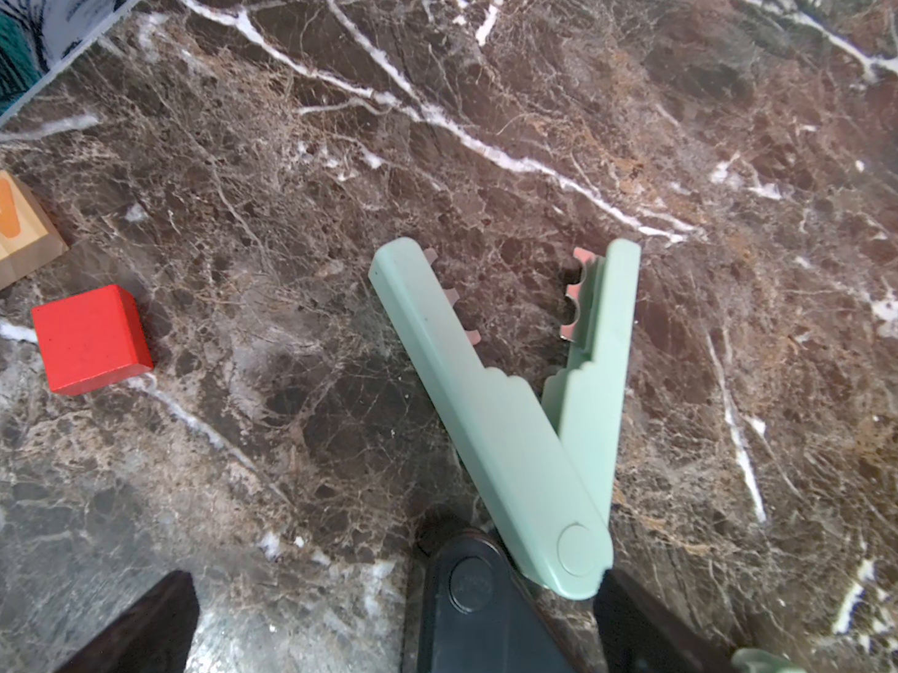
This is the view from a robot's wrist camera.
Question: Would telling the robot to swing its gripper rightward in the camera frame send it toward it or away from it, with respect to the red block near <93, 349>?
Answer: away from it

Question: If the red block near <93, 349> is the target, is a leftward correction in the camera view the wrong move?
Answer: no

